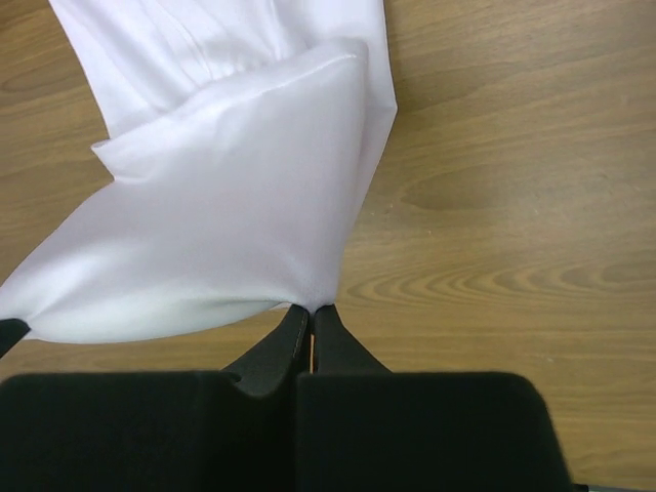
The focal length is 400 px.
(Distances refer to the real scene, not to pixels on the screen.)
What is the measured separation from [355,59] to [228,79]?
0.284 ft

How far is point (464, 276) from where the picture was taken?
285mm

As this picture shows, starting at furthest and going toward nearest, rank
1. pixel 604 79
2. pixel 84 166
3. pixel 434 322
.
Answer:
pixel 84 166 → pixel 434 322 → pixel 604 79

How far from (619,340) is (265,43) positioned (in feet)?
1.007

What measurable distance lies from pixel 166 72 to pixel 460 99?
0.200 m

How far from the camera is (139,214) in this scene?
244 millimetres

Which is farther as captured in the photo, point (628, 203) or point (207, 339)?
point (207, 339)

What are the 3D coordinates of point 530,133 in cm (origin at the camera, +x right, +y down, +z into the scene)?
(12.0, -6.9, 23.9)

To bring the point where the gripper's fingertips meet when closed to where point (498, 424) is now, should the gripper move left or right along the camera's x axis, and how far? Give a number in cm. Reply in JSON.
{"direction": "right", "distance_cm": 1.9}

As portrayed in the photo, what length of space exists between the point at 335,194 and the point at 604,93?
0.161 meters

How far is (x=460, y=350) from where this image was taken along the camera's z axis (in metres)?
0.309

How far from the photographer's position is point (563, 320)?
27.7cm

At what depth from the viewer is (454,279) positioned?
0.289 meters

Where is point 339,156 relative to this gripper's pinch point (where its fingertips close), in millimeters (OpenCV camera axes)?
(11, -68, 64)

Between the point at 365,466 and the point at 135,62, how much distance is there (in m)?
0.325

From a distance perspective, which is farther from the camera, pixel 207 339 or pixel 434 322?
pixel 207 339

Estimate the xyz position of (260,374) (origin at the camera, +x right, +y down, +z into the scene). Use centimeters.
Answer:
(-1.3, 2.4, 7.7)

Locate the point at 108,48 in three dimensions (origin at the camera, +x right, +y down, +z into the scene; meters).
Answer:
(-0.159, -0.142, 0.284)

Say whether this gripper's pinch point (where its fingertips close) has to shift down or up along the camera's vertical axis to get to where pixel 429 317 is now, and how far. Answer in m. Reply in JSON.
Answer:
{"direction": "down", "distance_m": 0.033}

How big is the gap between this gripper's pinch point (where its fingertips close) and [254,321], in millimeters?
223

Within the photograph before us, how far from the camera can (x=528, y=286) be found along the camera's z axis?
0.275 meters

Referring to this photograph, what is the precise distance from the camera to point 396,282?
30.2 centimetres

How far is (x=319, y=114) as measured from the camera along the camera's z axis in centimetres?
22.4

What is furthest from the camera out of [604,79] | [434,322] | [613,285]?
[434,322]

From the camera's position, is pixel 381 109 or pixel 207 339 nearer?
pixel 381 109

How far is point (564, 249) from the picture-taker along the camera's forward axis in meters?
0.259

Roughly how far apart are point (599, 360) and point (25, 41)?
49.4 cm
